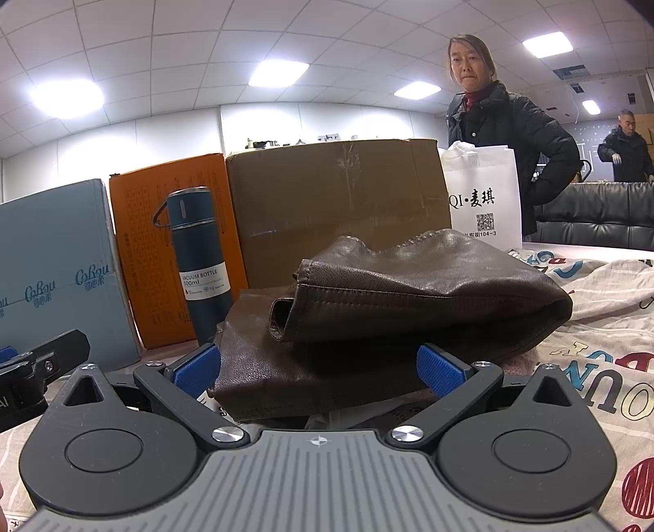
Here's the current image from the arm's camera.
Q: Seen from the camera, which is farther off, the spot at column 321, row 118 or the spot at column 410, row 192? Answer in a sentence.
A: The spot at column 321, row 118 is further away.
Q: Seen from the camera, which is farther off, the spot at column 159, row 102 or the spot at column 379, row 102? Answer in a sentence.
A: The spot at column 379, row 102 is further away.
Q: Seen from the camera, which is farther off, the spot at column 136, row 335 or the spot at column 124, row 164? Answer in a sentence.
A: The spot at column 124, row 164 is further away.
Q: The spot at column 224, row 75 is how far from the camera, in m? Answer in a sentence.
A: It's about 2.78 m away.
